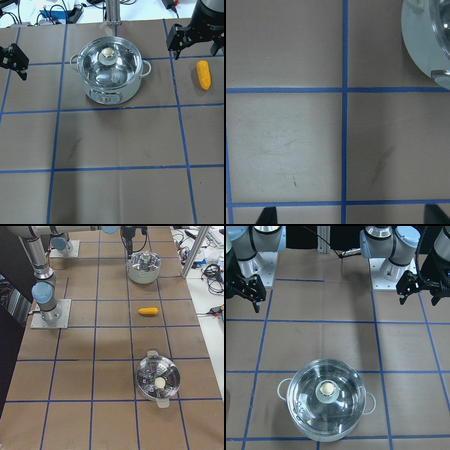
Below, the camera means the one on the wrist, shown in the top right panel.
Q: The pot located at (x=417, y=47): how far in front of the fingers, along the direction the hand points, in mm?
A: The pot located at (x=417, y=47): 239 millimeters.
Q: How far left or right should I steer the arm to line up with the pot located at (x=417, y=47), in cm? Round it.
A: 13 centimeters to the right, roughly.
